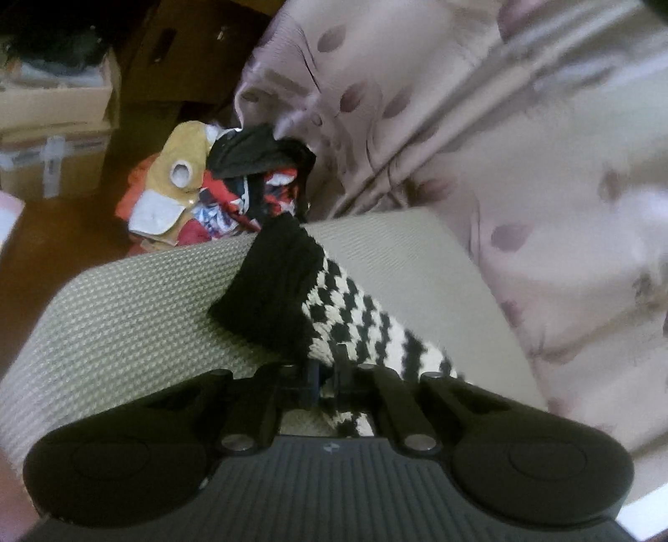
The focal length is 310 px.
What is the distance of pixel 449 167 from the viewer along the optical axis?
45.9 cm

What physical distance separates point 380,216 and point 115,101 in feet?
2.04

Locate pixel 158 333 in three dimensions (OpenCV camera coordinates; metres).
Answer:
(-0.081, 0.027, 0.130)

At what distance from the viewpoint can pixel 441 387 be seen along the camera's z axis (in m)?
0.08

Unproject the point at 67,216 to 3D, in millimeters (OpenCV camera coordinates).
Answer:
(-639, -147, 541)

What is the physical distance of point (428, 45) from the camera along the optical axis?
1.290ft

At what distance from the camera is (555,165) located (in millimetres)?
373

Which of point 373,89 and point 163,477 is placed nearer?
point 163,477

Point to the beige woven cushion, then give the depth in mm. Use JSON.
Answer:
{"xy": [126, 317], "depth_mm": 122}

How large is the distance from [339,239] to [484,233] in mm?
340

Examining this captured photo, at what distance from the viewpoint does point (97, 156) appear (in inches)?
20.47

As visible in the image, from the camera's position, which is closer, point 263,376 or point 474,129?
point 263,376

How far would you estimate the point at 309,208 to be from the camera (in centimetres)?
69.9

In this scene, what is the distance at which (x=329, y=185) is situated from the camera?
2.092ft

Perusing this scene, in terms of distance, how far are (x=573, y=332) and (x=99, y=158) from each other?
1062 millimetres

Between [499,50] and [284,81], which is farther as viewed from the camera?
[284,81]

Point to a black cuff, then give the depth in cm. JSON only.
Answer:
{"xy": [271, 292], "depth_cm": 15.6}

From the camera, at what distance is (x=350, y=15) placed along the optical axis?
44.6 cm

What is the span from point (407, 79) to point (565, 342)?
0.55 meters
